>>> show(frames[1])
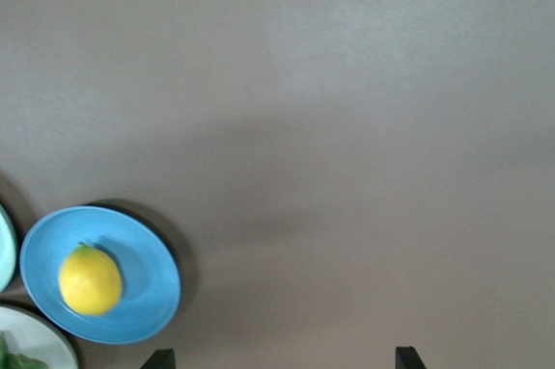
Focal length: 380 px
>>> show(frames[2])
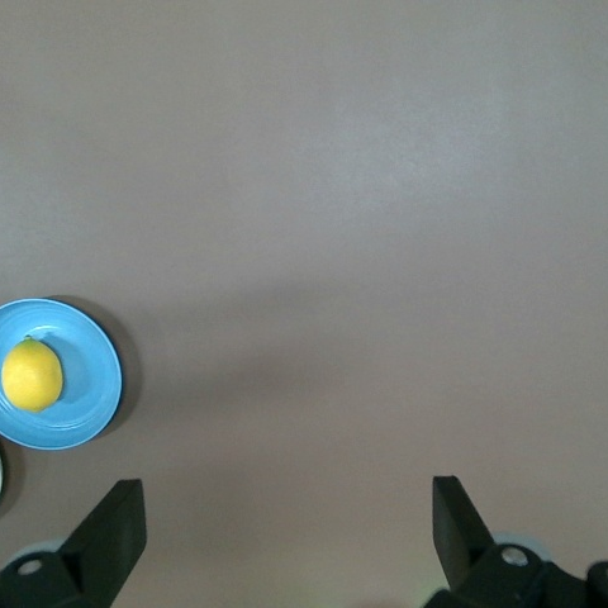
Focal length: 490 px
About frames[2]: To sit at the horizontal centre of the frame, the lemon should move right.
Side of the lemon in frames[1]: left.
